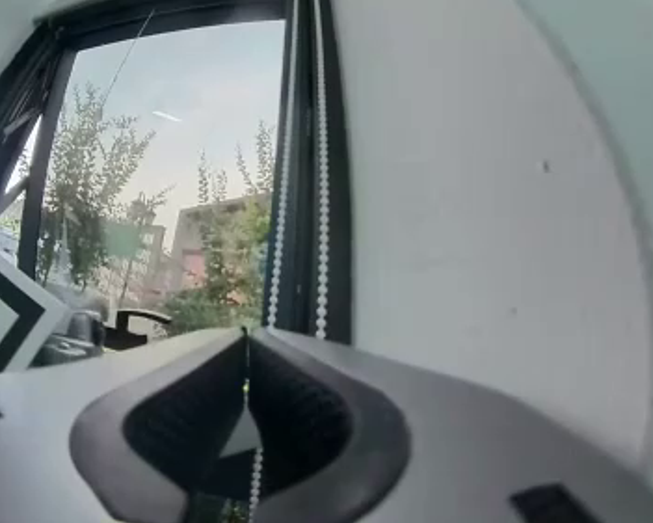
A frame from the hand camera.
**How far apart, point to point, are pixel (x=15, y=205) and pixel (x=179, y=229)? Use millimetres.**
~463 millimetres.

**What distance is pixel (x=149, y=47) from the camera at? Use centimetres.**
~45.8 centimetres.

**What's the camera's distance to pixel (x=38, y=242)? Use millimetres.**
~452 millimetres.

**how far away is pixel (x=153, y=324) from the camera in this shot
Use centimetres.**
~48.7 centimetres.

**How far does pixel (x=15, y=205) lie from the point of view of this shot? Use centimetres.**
~40.7 centimetres.

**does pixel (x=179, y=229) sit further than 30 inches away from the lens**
No.

